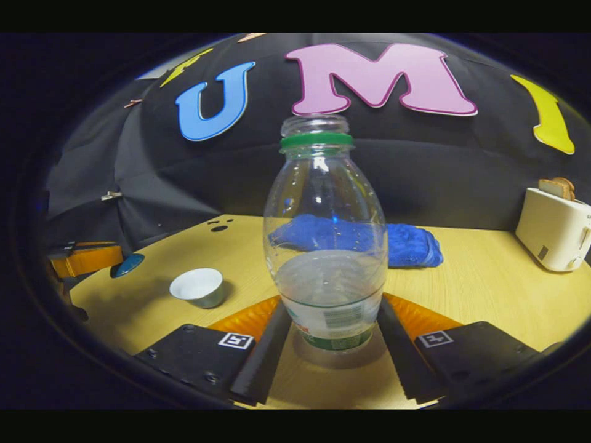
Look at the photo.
Which is nearest the camera out of the open teacup at (197, 287) and the point at (351, 210)?

point at (351, 210)

How far away from the viewer does the point at (338, 146) sit? I need it in centimetres. No need to be exact.

8

depth from camera for the point at (279, 214)
I need it in centimetres. No need to be exact.

9

Is the point at (316, 319) at less than 4 cm from the camera? Return a boolean.

False

Check whether the distance from the camera to the point at (311, 237) exceeds 20 cm. Return a boolean.

False

Is the separation between the point at (306, 282) and the camera under 4 cm? Return a boolean.

False

Quick one: depth of the point at (235, 320)? I need it in centimetres. No need to be exact.

10

Kindly provide the distance between the point at (316, 319) and the open teacup at (197, 287). I need it in centimetres. No need to be exact.

25

